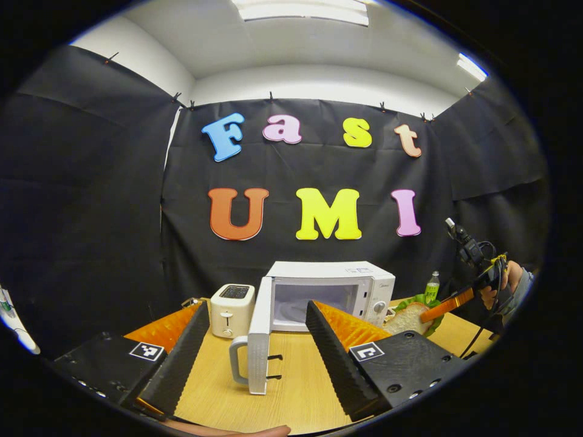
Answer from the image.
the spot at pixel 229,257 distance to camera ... 94.4 cm
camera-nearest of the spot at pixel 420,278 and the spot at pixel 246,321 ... The spot at pixel 246,321
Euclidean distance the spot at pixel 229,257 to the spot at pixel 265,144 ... 74.2 cm
